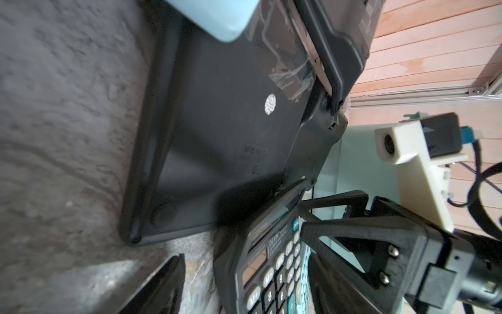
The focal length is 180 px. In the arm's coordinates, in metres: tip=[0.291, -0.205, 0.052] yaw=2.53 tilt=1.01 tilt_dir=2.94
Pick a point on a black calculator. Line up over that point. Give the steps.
Black calculator: at (258, 262)
Where the gripper would land: (200, 238)
Offset right in the image: about 0.028 m
Offset up in the image: about -0.022 m
Image right, in the arm's axes = (cos(yaw), sin(yaw)) = (cos(2.53), sin(2.53)) = (-0.819, 0.574)
Image up, in the arm's axes = (-sin(yaw), cos(yaw)) = (-0.574, -0.819)
Move = offset right * image right + offset up * image up = 0.028 * (-0.819, 0.574) + (-0.022) * (-0.574, -0.819) = (-0.010, 0.034) m
Target = tip + move = (0.291, -0.205) + (-0.010, 0.034) = (0.281, -0.171) m
Distance to move = sqrt((-0.010)^2 + 0.034^2) = 0.035 m
Lined up to begin with (within 0.02 m)? 0.035 >= 0.02, so no
